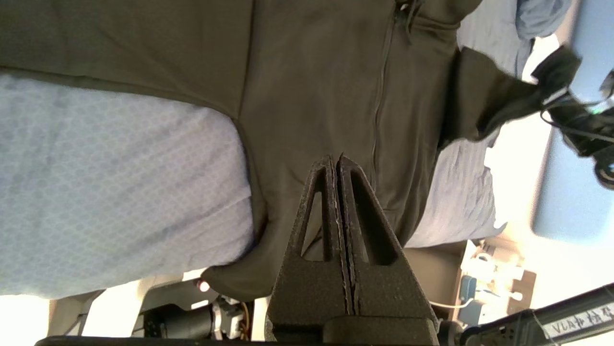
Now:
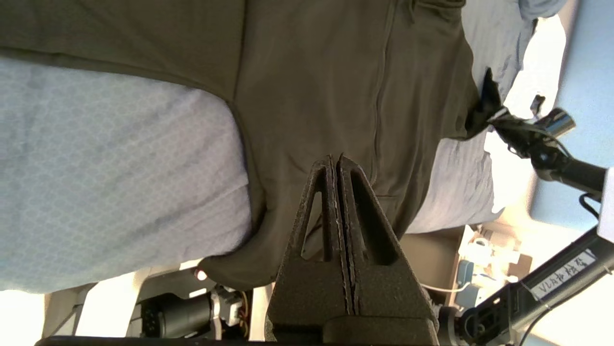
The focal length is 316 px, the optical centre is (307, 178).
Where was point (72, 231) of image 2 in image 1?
[86, 238]
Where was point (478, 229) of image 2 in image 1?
[480, 245]
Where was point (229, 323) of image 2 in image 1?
[230, 336]
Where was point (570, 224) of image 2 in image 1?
[574, 239]
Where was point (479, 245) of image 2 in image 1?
[482, 261]
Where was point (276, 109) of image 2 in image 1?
[278, 125]
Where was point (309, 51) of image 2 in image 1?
[310, 71]
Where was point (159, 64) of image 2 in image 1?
[171, 84]
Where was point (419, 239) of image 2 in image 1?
[420, 254]
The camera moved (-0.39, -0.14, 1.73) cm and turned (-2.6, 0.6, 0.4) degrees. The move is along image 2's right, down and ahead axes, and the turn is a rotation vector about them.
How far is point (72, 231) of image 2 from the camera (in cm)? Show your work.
Same point in image 1: (86, 238)
Lens distortion: small
With the camera's turn undone = (86, 238) rotated by (2.6, -0.6, -0.4) degrees = (83, 225)
Parallax in x = 83 - 72 = 11 px
Pixels from centre = 83 - 307 = -224 px
Depth = (focal length × move right - pixels from centre × move ahead) / parallax = (316 × (-0.39) - (-224) × 1.73) / 11 = (-123.24 - (-387.52)) / 11 = 264.28 / 11 = 24.0 cm
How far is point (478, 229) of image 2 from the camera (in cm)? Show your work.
Same point in image 1: (480, 245)
Lens distortion: small
With the camera's turn undone = (480, 245) rotated by (2.6, -0.6, -0.4) degrees = (475, 229)
Parallax in x = 475 - 478 = -3 px, too small to triangulate
Depth by eye ≈ 142.6 cm
